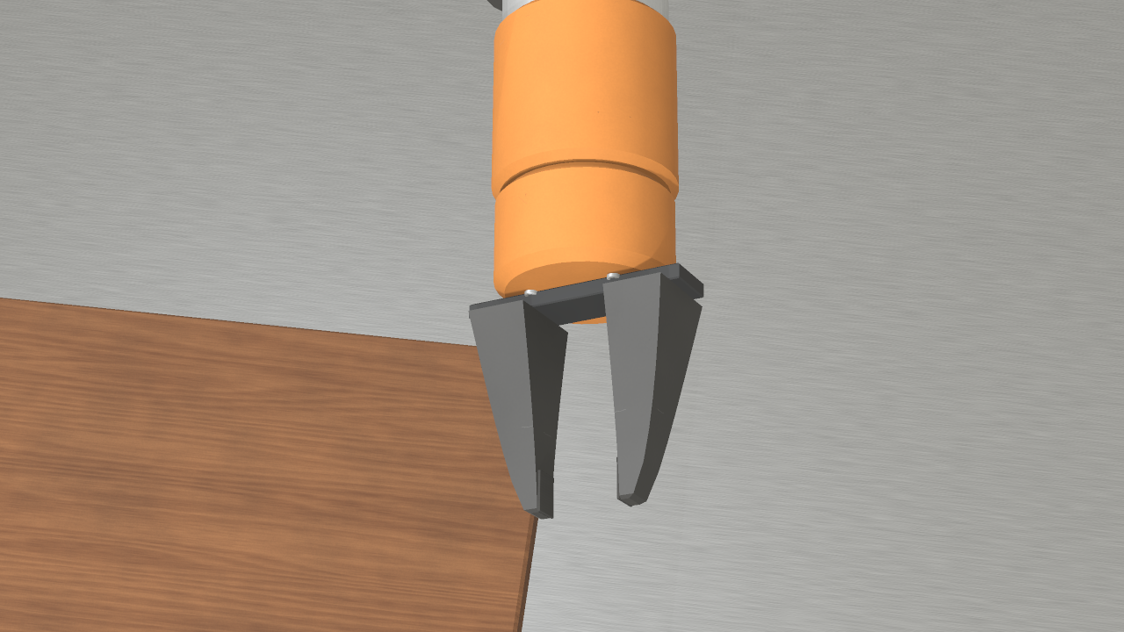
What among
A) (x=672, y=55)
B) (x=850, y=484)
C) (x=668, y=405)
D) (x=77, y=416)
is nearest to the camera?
(x=668, y=405)

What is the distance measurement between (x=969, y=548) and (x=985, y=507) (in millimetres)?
41

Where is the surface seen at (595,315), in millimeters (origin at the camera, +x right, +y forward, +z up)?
(13, 817, 0)

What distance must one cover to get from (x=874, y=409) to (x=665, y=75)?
43.05 inches

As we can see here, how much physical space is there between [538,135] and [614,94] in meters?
0.032

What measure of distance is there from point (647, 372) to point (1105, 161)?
1340 millimetres

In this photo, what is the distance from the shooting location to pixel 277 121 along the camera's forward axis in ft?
6.746

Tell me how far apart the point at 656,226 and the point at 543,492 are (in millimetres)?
105

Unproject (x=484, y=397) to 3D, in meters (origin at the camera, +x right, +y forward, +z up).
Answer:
(-0.041, 1.172, -0.043)

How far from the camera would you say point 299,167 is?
2028 millimetres

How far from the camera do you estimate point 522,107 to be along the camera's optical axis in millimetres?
813

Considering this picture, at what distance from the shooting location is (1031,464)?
72.89 inches

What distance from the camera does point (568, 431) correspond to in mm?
1874

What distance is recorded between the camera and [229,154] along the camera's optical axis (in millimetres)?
2036

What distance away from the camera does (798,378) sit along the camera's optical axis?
6.232ft

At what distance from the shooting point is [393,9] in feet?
6.981

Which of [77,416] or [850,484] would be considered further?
[850,484]

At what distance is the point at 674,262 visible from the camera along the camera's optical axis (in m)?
0.810

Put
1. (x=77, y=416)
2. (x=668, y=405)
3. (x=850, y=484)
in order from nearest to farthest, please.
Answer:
(x=668, y=405) < (x=77, y=416) < (x=850, y=484)

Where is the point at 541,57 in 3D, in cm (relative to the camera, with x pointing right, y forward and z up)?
(-0.8, 81.5, 9.6)

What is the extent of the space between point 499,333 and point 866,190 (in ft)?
4.079

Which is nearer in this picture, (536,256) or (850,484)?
(536,256)
